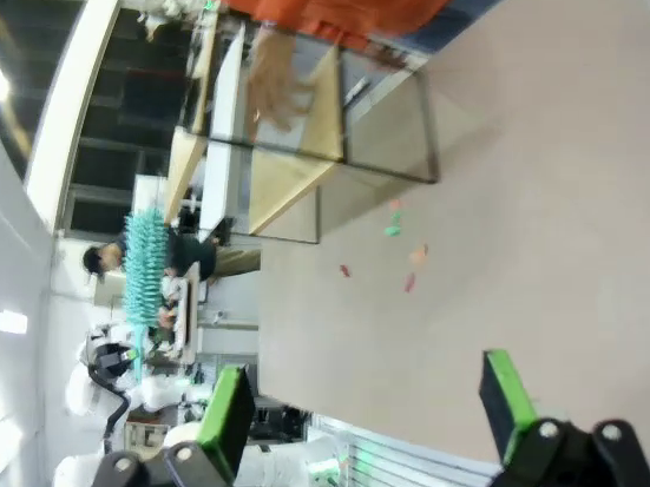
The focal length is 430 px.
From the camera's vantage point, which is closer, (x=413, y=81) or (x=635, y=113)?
(x=635, y=113)

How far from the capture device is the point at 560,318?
1.317 feet

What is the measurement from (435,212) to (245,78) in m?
0.333

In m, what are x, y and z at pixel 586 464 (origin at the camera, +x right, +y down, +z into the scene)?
(0.071, 0.060, 0.089)

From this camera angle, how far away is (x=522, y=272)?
45.9 cm

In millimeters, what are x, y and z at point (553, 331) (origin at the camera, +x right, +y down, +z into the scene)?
(248, 95, 407)

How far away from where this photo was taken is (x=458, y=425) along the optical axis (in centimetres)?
51.2

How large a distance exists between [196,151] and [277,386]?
2.304ft

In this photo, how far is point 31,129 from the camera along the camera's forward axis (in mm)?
4431

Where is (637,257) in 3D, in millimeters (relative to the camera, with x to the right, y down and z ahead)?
(297, 13, 327)

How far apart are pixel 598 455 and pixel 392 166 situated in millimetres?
664

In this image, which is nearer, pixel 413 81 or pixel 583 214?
pixel 583 214

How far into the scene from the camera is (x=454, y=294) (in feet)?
1.831

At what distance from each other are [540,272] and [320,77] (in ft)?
1.372

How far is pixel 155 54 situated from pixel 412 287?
5837 millimetres

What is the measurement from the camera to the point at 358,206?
0.816 meters

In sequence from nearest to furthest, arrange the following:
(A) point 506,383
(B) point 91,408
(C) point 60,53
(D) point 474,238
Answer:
(A) point 506,383, (D) point 474,238, (B) point 91,408, (C) point 60,53

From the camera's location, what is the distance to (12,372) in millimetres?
3310

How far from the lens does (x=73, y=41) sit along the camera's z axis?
4.635 metres

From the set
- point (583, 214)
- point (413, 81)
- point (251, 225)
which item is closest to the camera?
point (583, 214)

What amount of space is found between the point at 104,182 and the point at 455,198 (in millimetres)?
5460

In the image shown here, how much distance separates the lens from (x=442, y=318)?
0.571 metres

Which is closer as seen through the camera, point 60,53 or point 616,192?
point 616,192
